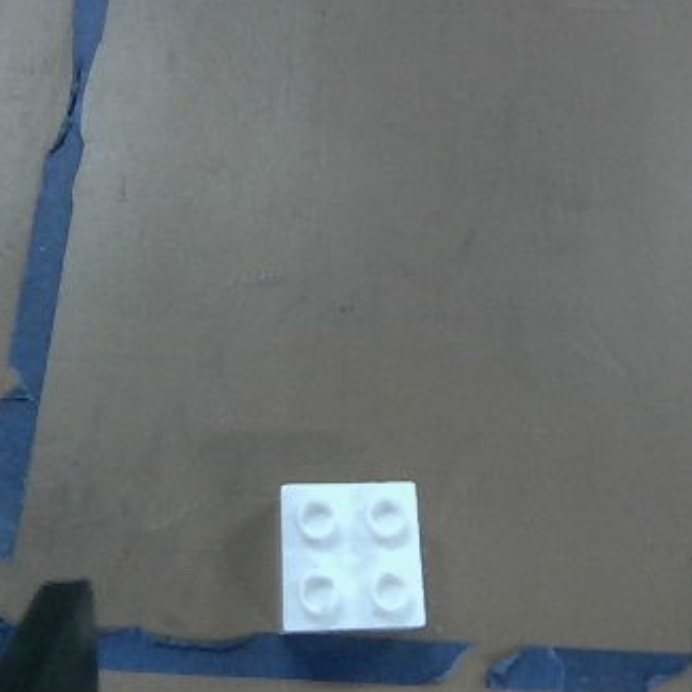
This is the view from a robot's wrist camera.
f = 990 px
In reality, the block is 3.1 cm wide.
